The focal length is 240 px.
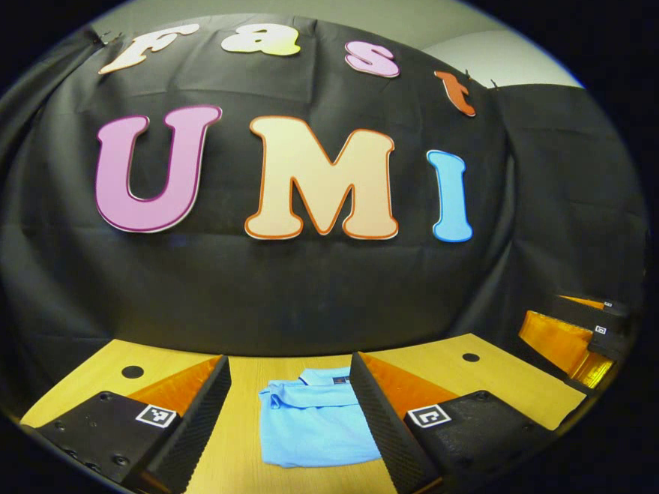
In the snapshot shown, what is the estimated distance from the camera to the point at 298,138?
456 millimetres

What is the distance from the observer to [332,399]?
0.35m

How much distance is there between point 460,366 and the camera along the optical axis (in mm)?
456

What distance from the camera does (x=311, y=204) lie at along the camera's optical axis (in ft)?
1.53

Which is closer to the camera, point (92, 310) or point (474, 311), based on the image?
point (92, 310)

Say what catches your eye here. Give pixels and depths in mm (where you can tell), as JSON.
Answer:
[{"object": "light blue polo shirt", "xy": [316, 425], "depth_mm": 274}, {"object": "wooden tabletop", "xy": [489, 376]}]

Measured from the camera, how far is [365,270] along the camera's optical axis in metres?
0.52

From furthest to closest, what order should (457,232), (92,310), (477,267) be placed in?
(477,267)
(457,232)
(92,310)

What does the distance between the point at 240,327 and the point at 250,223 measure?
25.1cm

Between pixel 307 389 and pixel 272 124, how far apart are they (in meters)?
0.61

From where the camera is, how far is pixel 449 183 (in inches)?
22.61

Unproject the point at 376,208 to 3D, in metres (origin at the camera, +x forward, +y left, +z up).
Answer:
(0.513, -0.105, 0.097)

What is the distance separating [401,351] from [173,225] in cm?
62.3

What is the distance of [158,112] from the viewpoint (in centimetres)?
35.1

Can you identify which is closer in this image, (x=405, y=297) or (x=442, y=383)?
(x=442, y=383)

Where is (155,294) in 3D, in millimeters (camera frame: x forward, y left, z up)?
(387, 352, -110)

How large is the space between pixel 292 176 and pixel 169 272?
329 millimetres

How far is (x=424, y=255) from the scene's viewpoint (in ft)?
1.83
